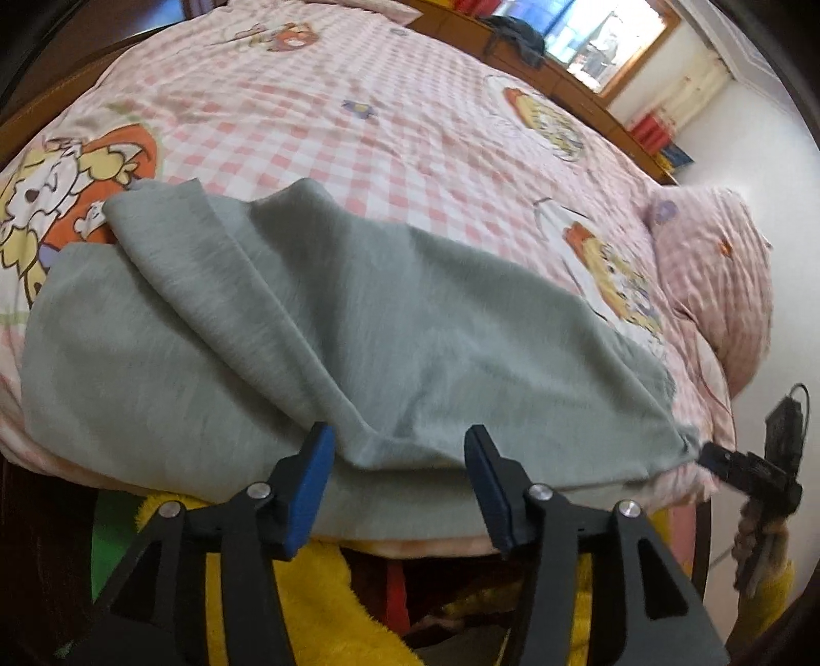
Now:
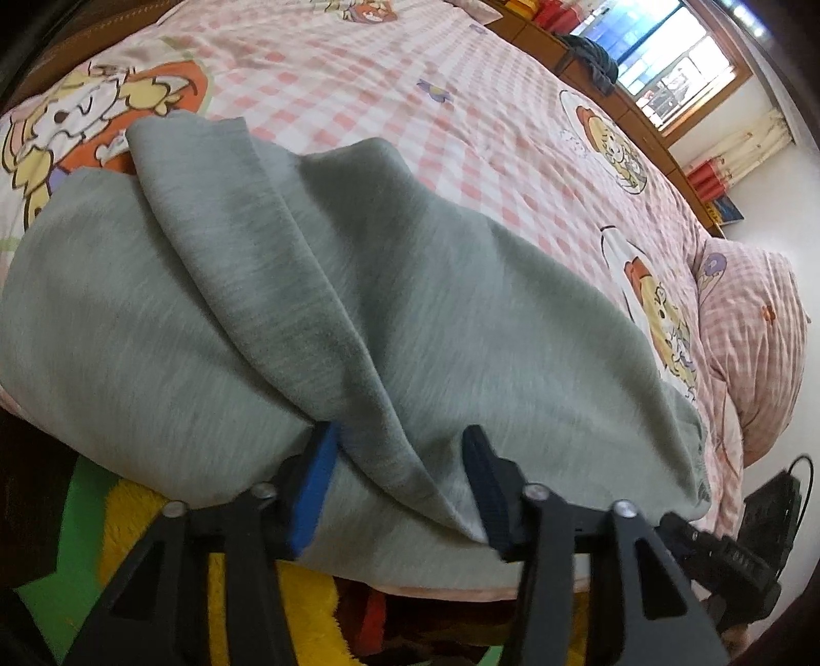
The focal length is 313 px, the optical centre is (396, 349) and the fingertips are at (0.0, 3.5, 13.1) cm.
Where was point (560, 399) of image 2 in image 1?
[498, 361]
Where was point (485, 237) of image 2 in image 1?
[404, 239]
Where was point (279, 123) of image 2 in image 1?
[226, 175]
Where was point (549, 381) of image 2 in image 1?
[484, 347]
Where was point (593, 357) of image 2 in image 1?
[525, 320]
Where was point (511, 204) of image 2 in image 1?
[437, 203]
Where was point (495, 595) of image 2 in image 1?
[491, 545]
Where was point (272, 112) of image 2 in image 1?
[219, 166]
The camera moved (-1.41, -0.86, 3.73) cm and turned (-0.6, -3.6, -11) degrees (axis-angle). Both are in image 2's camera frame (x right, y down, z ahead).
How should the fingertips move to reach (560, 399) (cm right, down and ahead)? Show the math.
Same point in image 1: (498, 361)
Lens distortion: too large to triangulate
Depth: about 15.9 cm
Right of the camera: about 9.3 cm
Down from the camera: about 2.8 cm
From the fingertips = (right, down, depth) - fingertips = (9.3, 2.8, 15.9) - (0.0, 3.5, 13.1) = (9.3, -0.7, 2.8) cm
If I closed now, would that point be between the fingertips? no
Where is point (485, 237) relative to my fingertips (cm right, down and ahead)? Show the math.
Same point in image 1: (404, 239)
Lens distortion: too large to triangulate
Depth: about 15.2 cm
Right of the camera: about 4.6 cm
Down from the camera: about -5.9 cm
From the fingertips = (right, down, depth) - fingertips = (4.6, -5.9, 15.2) - (0.0, 3.5, 13.1) = (4.6, -9.4, 2.1) cm
If I closed now, would that point be between the fingertips? no
